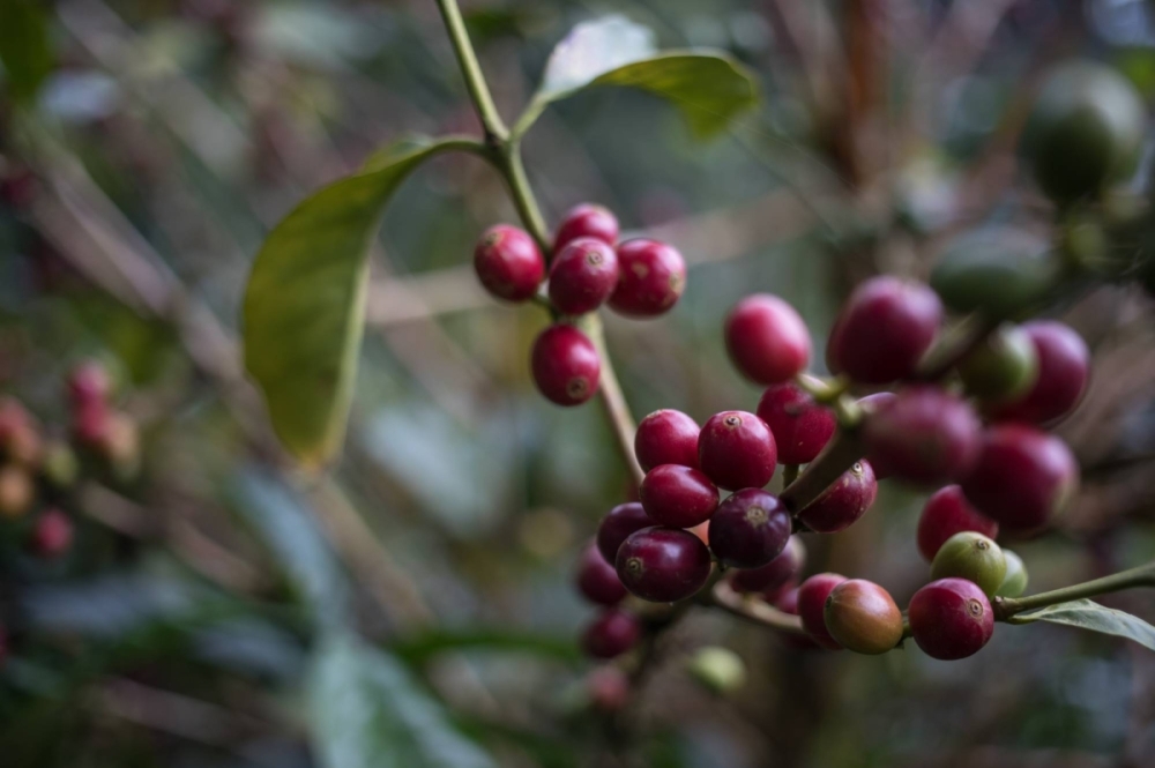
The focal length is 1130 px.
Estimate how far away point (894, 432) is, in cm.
12.6
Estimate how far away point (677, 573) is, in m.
0.16
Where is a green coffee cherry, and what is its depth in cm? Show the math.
Pixel: (971, 561)
Edges: (936, 554), (1006, 569)
Size in pixels = √((1006 − 936)² + (569 − 554)²) = 72 px
Physical size ≈ 1.0 cm
Distance from the camera = focal length × physical size / size in pixels = 1130 × 1.0 / 72 = 15.7 cm
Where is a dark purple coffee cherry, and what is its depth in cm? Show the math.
Pixel: (663, 564)
Edges: (615, 564), (712, 565)
Size in pixels = √((712 − 615)² + (565 − 564)²) = 97 px
Physical size ≈ 1.4 cm
Distance from the camera = focal length × physical size / size in pixels = 1130 × 1.4 / 97 = 16.3 cm
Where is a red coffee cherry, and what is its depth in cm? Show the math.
Pixel: (1021, 477)
Edges: (962, 487), (1078, 465)
Size in pixels = √((1078 − 962)² + (487 − 465)²) = 118 px
Physical size ≈ 1.3 cm
Distance from the camera = focal length × physical size / size in pixels = 1130 × 1.3 / 118 = 12.4 cm
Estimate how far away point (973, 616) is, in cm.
15.7
